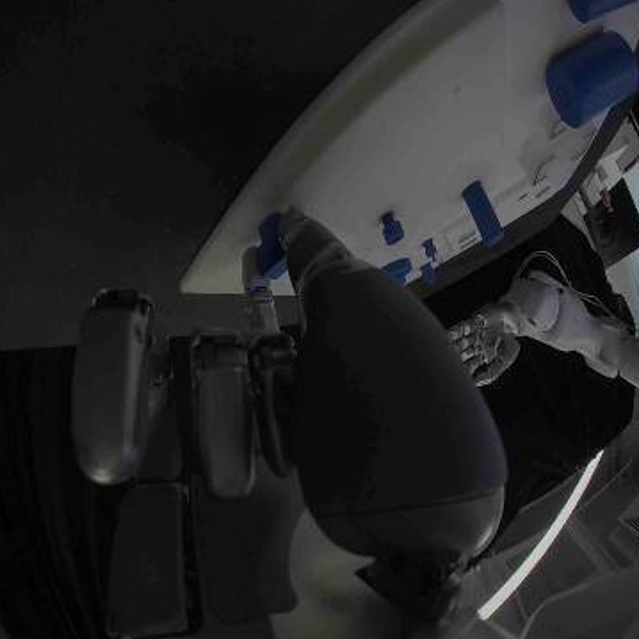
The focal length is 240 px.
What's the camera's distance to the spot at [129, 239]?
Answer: It's 0.111 meters away.
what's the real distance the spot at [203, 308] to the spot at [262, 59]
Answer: ~0.199 meters
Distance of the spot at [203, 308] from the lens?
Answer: Estimated at 0.225 meters.
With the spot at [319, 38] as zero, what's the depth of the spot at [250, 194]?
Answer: The gap is 0.052 meters.
